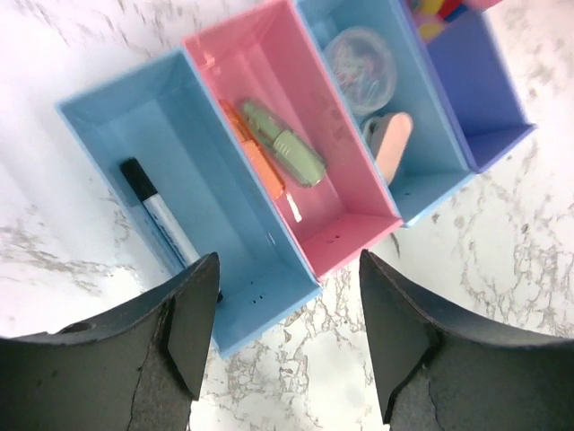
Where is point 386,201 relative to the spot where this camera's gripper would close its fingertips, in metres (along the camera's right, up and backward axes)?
(0.067, 0.029, -0.095)

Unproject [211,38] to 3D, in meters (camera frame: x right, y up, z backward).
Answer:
(-0.049, 0.109, -0.212)

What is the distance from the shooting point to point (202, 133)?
266mm

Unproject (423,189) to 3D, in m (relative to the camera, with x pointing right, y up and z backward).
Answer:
(0.106, 0.022, -0.282)

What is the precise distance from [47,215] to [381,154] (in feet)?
0.809

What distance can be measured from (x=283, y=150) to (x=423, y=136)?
115 millimetres

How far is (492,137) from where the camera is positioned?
1.000ft

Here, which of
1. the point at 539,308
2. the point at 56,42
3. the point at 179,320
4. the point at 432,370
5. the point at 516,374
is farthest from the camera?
the point at 539,308

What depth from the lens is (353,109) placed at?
25.8 cm

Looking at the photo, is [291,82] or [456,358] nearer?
[456,358]

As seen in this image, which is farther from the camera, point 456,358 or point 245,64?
point 245,64

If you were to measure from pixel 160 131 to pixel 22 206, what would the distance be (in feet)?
0.341

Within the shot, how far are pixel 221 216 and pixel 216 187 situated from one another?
0.076 feet

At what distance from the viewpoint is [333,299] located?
0.315 m

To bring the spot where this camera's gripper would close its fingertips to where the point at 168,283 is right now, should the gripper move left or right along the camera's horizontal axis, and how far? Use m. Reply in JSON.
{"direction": "left", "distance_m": 0.036}

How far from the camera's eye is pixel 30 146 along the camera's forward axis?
233mm

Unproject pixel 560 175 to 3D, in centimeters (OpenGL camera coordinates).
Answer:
(31.5, 4.8, -40.9)

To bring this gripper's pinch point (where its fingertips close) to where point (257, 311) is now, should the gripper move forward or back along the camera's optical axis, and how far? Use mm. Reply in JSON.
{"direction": "forward", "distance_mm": 84}

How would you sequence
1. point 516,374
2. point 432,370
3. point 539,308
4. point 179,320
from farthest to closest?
1. point 539,308
2. point 179,320
3. point 432,370
4. point 516,374

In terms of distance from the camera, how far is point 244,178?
23.8 cm

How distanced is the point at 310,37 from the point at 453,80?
0.170 m

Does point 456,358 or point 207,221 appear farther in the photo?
point 207,221

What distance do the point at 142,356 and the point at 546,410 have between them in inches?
2.77

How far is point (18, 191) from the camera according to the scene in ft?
0.761

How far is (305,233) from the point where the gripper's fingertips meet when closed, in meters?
0.150

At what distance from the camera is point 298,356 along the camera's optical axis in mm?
306

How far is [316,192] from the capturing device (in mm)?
300
